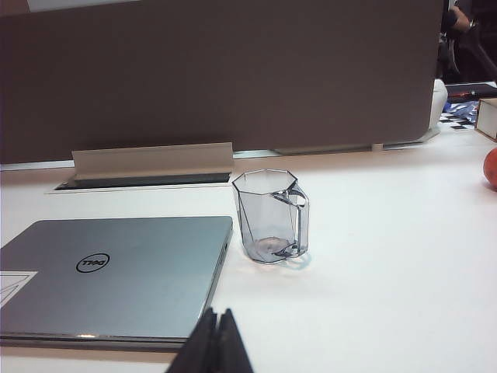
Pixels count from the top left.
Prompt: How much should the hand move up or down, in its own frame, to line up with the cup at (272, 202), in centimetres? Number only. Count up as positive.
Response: -14.9

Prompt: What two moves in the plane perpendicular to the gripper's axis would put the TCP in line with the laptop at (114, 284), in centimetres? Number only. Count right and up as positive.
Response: (-15.5, -22.8)

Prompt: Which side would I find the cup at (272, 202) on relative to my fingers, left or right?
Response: right

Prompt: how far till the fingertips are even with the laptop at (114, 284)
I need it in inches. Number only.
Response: 8.8

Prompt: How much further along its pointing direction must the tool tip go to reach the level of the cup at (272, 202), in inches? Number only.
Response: 10.9

